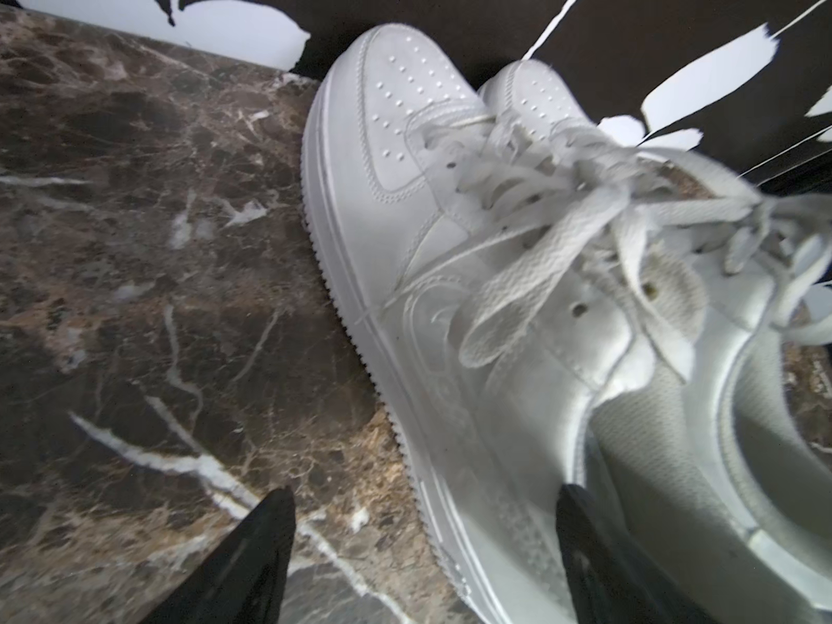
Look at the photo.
Q: Does the shoe at (707, 458) lie on the left-hand or right-hand side of the gripper?
A: Right
Q: How much more forward travel do the fingers need to be level with the shoe at (707, 458), in cm? Roughly is fine. Write numbers in words.
A: Two centimetres
